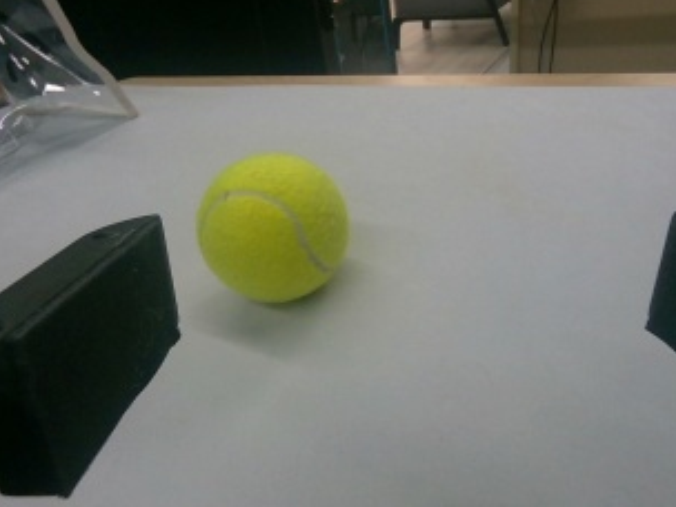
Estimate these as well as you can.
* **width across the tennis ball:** 6.2 cm
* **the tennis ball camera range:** 18.9 cm
